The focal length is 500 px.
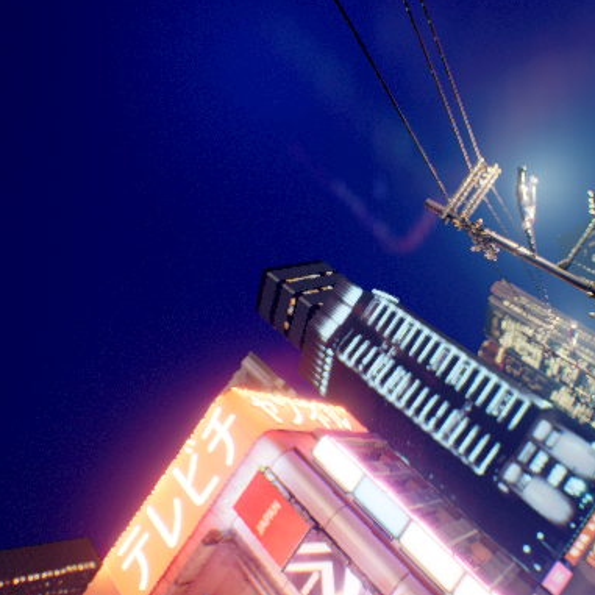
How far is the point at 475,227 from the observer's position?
11.0 metres

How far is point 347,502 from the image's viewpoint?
26815mm

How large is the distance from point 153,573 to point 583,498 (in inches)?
2258

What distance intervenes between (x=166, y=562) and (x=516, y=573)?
2301 cm

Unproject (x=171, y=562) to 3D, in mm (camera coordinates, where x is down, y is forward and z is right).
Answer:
(15188, 30642, -6879)

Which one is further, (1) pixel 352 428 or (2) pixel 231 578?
(1) pixel 352 428

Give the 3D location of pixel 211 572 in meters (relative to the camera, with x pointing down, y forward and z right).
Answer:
(15.16, 29.19, -4.41)

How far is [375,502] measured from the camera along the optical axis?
87.9 feet

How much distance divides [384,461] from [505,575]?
1076cm

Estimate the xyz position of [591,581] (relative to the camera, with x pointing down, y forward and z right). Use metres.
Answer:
(23.45, 38.59, 24.29)

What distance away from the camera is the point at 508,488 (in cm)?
6835

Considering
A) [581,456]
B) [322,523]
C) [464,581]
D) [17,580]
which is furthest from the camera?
[581,456]

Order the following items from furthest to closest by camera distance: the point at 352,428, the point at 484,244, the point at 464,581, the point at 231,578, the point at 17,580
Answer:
the point at 17,580, the point at 352,428, the point at 231,578, the point at 464,581, the point at 484,244

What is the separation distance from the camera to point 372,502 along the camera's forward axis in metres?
26.9

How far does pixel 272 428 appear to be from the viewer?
99.4 feet

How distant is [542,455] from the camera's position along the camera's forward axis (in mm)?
66895

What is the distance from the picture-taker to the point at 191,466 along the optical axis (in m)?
31.8

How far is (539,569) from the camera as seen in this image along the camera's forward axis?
209 feet

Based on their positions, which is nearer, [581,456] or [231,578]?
[231,578]

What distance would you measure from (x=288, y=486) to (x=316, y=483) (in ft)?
5.27

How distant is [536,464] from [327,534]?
53.6 meters

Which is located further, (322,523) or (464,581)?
(322,523)

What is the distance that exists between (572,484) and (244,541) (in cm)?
5498
